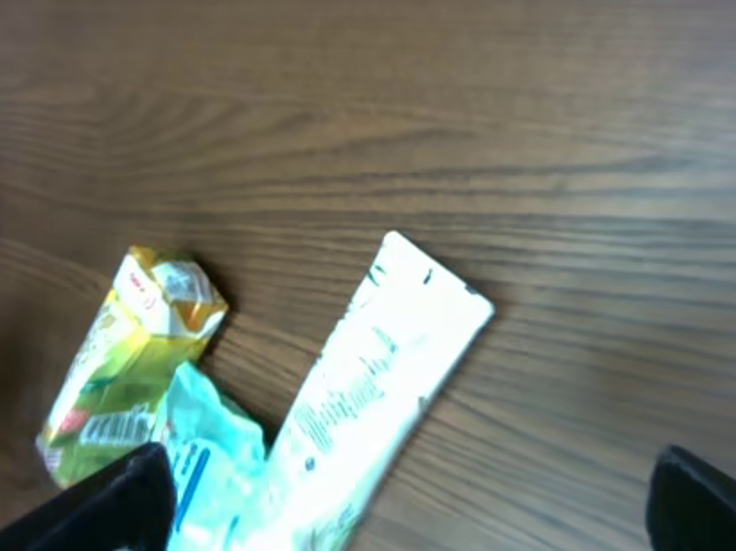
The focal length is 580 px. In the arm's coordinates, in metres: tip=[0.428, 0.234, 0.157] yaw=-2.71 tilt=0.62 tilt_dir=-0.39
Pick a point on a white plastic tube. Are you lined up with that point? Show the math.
White plastic tube: pixel (415, 318)
Going straight down, the gripper lands at: (582, 350)
Offset right in the picture ≈ -0.067 m
Offset up in the picture ≈ 0.012 m
Picture right, in the arm's axes = (cos(yaw), sin(yaw)) = (cos(-2.71), sin(-2.71)) = (-0.908, -0.418)
Picture up, in the arm's axes = (-sin(yaw), cos(yaw)) = (0.418, -0.908)
Move = offset right × picture right + offset up × picture up = -0.067 × (-0.908, -0.418) + 0.012 × (0.418, -0.908) = (0.066, 0.017) m
Goal = tip + move = (0.428, 0.234) + (0.066, 0.017) = (0.494, 0.251) m
Length of the move = √(0.066² + 0.017²) = 0.068 m
Lined up (within 0.02 m)? 0.068 ≥ 0.02, so no
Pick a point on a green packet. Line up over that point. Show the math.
Green packet: pixel (164, 307)
Going straight down, the gripper lands at: (582, 350)
Offset right in the picture ≈ -0.196 m
Offset up in the picture ≈ 0.013 m
Picture right, in the arm's axes = (cos(yaw), sin(yaw)) = (cos(-2.71), sin(-2.71)) = (-0.908, -0.418)
Picture up, in the arm's axes = (-sin(yaw), cos(yaw)) = (0.418, -0.908)
Move = offset right × picture right + offset up × picture up = -0.196 × (-0.908, -0.418) + 0.013 × (0.418, -0.908) = (0.183, 0.070) m
Goal = tip + move = (0.428, 0.234) + (0.183, 0.070) = (0.611, 0.304) m
Length of the move = √(0.183² + 0.070²) = 0.196 m
Already lined up (within 0.02 m)? 0.196 ≥ 0.02, so no
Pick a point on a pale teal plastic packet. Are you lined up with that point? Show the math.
Pale teal plastic packet: pixel (210, 437)
Going straight down, the gripper lands at: (582, 350)
Offset right in the picture ≈ -0.185 m
Offset up in the picture ≈ -0.055 m
Picture right, in the arm's axes = (cos(yaw), sin(yaw)) = (cos(-2.71), sin(-2.71)) = (-0.908, -0.418)
Picture up, in the arm's axes = (-sin(yaw), cos(yaw)) = (0.418, -0.908)
Move = offset right × picture right + offset up × picture up = -0.185 × (-0.908, -0.418) + (-0.055) × (0.418, -0.908) = (0.145, 0.127) m
Goal = tip + move = (0.428, 0.234) + (0.145, 0.127) = (0.573, 0.361) m
Length of the move = √(0.145² + 0.127²) = 0.193 m
Lined up (within 0.02 m)? 0.193 ≥ 0.02, so no
